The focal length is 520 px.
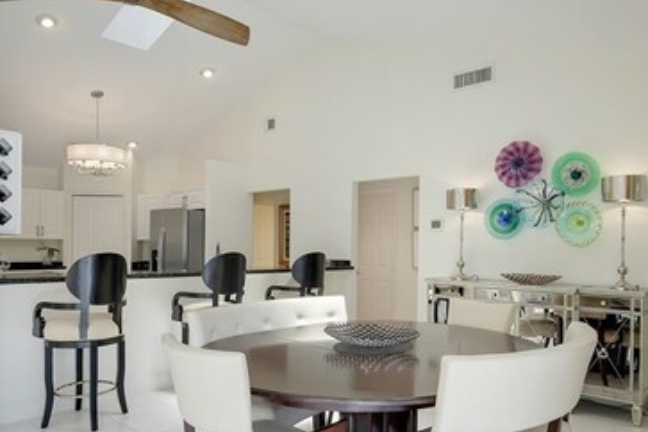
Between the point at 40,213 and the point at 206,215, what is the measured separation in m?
2.58

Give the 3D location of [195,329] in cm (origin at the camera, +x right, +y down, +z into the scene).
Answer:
(-65, 58, 257)

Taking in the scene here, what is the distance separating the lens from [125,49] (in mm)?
5559

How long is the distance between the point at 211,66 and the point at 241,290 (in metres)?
3.21

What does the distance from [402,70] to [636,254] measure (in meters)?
2.84

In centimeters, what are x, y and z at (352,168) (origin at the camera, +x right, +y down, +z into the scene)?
(32, -52, 589)

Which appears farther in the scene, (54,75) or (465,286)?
(54,75)

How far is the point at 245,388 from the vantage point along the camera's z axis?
159 centimetres

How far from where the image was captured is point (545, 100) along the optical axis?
4.46 metres

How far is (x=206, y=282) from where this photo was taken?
3.89m

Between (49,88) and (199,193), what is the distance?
210 centimetres

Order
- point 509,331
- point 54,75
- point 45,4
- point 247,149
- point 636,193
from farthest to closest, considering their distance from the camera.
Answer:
point 247,149
point 54,75
point 45,4
point 636,193
point 509,331

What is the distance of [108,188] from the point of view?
785 centimetres

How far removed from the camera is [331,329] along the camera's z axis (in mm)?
2524

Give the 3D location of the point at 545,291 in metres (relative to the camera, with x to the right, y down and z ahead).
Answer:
(1.70, 0.59, 3.99)

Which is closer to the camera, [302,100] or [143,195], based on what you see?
[302,100]

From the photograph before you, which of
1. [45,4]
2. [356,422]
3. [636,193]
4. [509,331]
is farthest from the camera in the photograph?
[45,4]

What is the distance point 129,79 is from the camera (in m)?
6.06

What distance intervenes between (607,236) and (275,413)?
10.0 feet

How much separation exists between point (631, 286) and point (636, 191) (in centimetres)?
70

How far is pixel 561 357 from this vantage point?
168 centimetres

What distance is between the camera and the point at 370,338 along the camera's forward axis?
237cm

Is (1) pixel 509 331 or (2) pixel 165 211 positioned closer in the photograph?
(1) pixel 509 331
